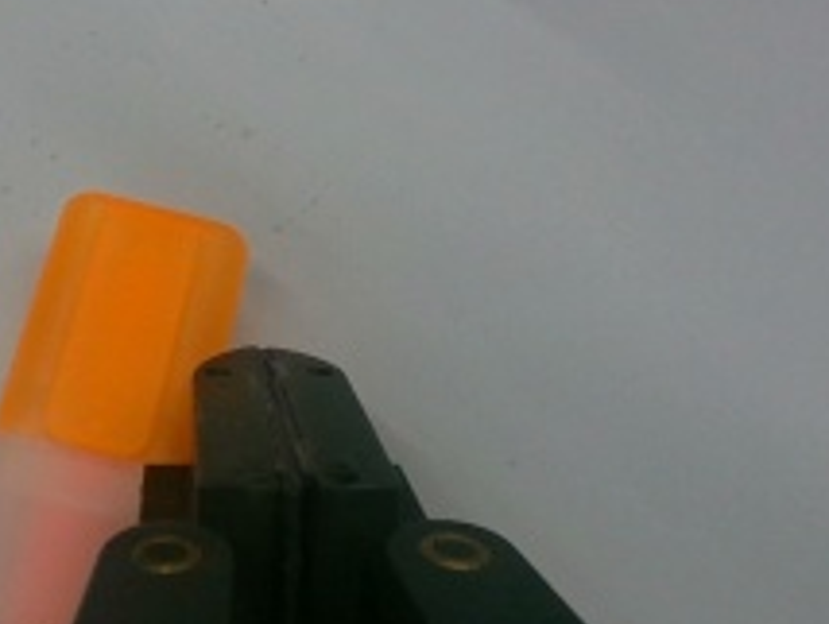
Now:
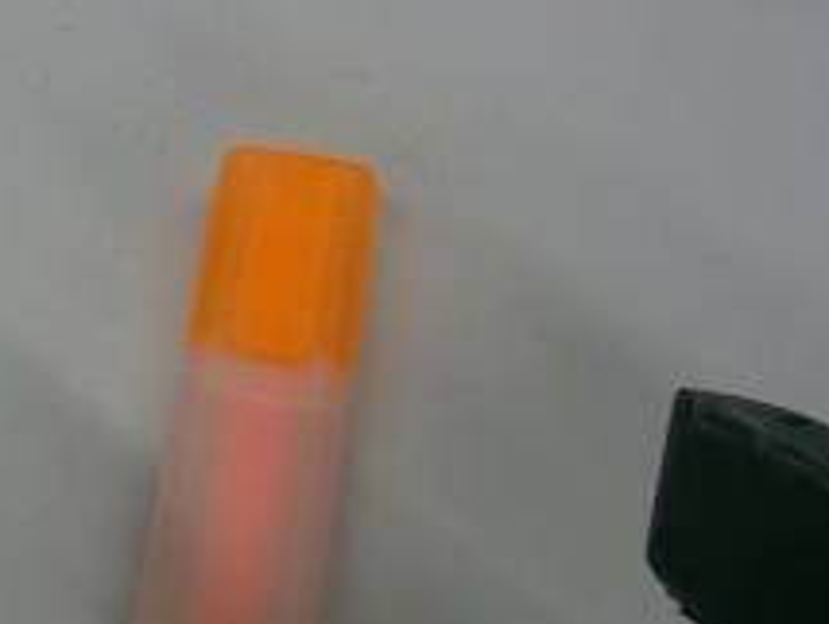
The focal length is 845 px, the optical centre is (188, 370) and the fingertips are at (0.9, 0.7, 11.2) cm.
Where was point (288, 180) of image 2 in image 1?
[139, 236]
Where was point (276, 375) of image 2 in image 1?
[98, 473]
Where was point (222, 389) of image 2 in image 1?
[30, 485]
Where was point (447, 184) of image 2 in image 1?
[329, 262]
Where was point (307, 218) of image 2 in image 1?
[157, 284]
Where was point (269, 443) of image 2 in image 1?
[77, 559]
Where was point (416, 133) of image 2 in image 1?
[300, 202]
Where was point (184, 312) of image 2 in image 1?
out of view
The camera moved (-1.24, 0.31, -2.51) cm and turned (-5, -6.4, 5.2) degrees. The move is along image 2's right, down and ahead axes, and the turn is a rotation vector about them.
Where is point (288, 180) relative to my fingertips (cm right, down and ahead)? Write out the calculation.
Match in image 1: (139, 236)
Lens distortion: small
Without the rotation = (139, 236) rotated by (5, 6.4, -5.2) degrees = (218, 160)
Shift in x = 218 - 288 = -70 px
Pixels from centre = 218 - 188 = 30 px
Depth = (focal length * move right - pixels from centre * move ahead) / shift = (845 * (-1.24) - 30 * (-2.51)) / (-70) = (-1047.8 - (-75.3)) / (-70) = -972.5 / (-70) = 13.9 cm
Right of the camera = (x - centre x) * depth / focal length = (288 - 188) * 13.9 / 845 = 1.6 cm
Down from the camera = (y - centre y) * depth / focal length = (180 - 370) * 13.9 / 845 = -3.1 cm
From the fingertips = (right, down, depth) - fingertips = (1.6, -3.1, 13.9) - (0.9, 0.7, 11.2) = (0.7, -3.8, 2.7) cm
Would closing now pinch that exact spot? no
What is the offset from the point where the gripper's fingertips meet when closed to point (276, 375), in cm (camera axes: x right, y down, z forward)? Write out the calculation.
Match in image 1: (98, 473)
Lens distortion: small
Without the rotation = (98, 473) rotated by (5, 6.4, -5.2) degrees = (199, 402)
Shift in x = 199 - 276 = -77 px
Pixels from centre = 199 - 188 = 11 px
Depth = (focal length * move right - pixels from centre * move ahead) / shift = (845 * (-1.24) - 11 * (-2.51)) / (-77) = (-1047.8 - (-27.61)) / (-77) = -1020.19 / (-77) = 13.2 cm
Right of the camera = (x - centre x) * depth / focal length = (276 - 188) * 13.2 / 845 = 1.4 cm
Down from the camera = (y - centre y) * depth / focal length = (375 - 370) * 13.2 / 845 = 0.1 cm
From the fingertips = (right, down, depth) - fingertips = (1.4, 0.1, 13.2) - (0.9, 0.7, 11.2) = (0.5, -0.6, 2.0) cm
Would closing now pinch that exact spot? no
